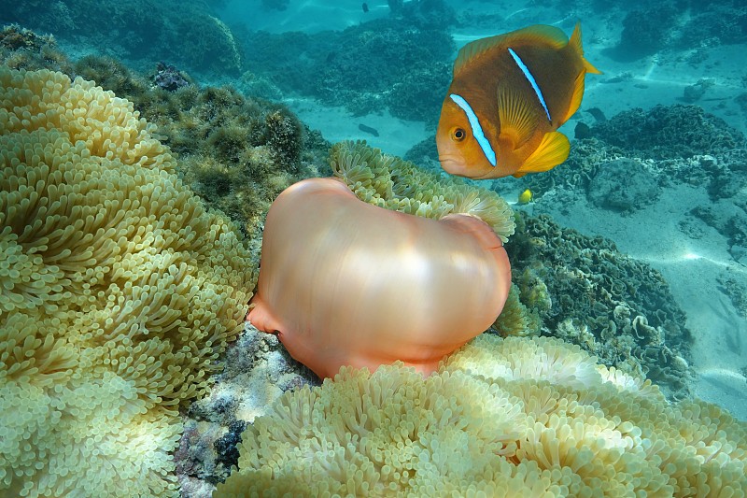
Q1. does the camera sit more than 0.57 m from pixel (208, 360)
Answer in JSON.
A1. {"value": false}

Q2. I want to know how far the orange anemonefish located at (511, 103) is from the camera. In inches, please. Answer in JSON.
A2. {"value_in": 10.7}

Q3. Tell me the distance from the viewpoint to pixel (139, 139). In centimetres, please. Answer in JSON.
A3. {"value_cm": 25.3}

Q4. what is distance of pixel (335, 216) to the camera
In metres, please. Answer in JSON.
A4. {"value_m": 0.233}

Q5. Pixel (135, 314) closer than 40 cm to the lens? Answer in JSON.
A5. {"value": true}

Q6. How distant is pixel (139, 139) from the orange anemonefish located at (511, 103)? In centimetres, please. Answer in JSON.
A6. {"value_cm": 20.0}

